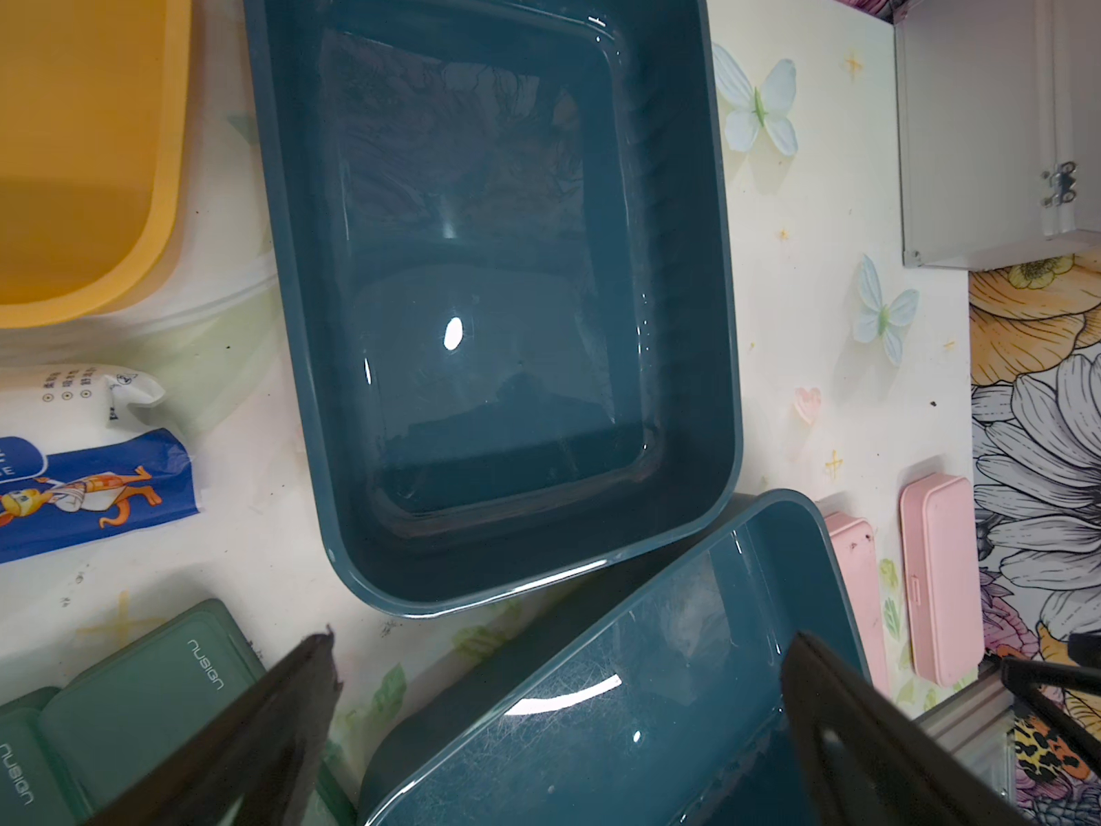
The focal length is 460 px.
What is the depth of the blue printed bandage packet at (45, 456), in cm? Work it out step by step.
True size ≈ 7.4 cm
Opposite edges: (34, 367), (58, 547)
Size in pixels = √((58 − 34)² + (547 − 367)²) = 182 px
Depth = focal length × true size / size in pixels = 460 × 7.4 / 182 = 18.7 cm
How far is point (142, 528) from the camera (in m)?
0.228
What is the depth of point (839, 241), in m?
0.444
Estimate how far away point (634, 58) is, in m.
0.324
